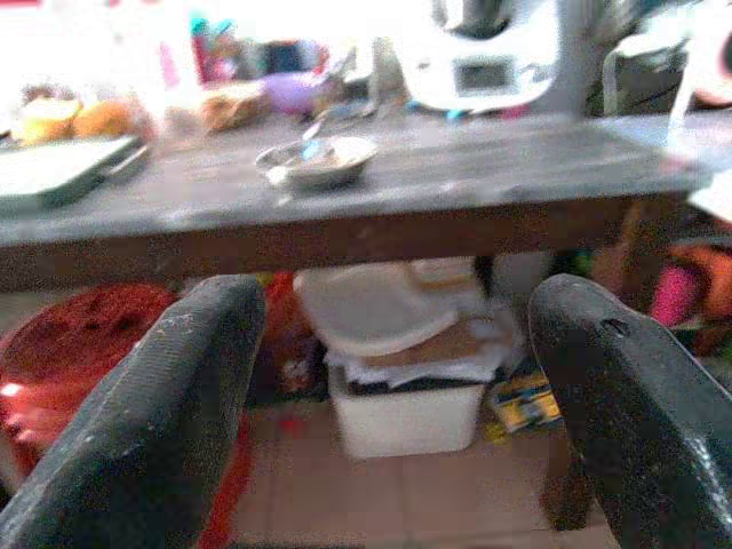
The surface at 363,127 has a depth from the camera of 31.6 in.
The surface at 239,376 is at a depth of 3.3 in.
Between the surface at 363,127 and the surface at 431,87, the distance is 5.7 in.
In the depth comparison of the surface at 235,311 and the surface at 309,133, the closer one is the surface at 235,311.
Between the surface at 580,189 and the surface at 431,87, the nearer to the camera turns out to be the surface at 580,189.
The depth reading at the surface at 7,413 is 26.8 in.
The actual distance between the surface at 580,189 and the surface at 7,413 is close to 32.8 in.
